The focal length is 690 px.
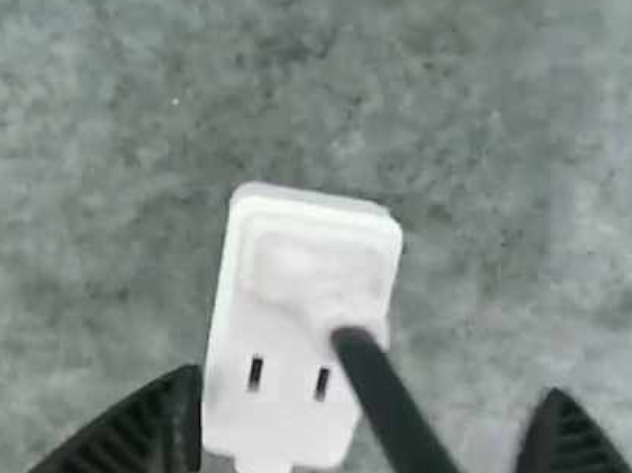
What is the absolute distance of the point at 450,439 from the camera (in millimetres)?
151

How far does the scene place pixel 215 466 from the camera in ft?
0.483

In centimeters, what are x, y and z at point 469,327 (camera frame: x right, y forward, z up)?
(3.2, 14.5, -1.9)

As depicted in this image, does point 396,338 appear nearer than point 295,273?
No

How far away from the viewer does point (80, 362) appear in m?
0.139

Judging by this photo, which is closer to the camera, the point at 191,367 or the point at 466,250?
the point at 191,367

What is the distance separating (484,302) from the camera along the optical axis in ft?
0.471

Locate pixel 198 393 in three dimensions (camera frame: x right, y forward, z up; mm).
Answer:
(-20, 116, -27)

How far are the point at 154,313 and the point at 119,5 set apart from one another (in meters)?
0.058

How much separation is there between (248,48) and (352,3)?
0.79 inches

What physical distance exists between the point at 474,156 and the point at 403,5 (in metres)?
0.031

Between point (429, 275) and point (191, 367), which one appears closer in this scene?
point (191, 367)

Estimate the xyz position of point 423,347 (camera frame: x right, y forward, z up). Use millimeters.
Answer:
(22, 145, -23)

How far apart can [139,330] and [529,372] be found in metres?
0.082

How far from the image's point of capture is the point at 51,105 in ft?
0.416

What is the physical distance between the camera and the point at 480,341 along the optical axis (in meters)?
0.145

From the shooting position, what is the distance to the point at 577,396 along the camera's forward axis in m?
0.150

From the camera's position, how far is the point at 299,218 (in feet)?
0.393

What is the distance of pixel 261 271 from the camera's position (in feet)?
0.390
